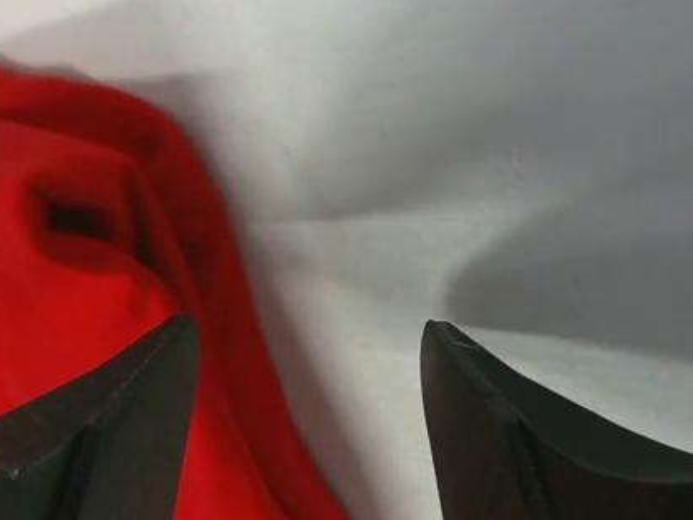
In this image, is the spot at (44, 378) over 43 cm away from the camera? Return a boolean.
false

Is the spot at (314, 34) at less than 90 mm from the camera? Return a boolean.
false

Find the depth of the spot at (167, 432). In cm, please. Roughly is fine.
The depth is 12 cm.

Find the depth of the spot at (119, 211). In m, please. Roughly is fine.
Maybe 0.14 m.

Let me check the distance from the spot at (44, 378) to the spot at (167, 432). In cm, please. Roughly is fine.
I get 10 cm.

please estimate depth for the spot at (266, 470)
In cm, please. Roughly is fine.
Estimated at 19 cm.

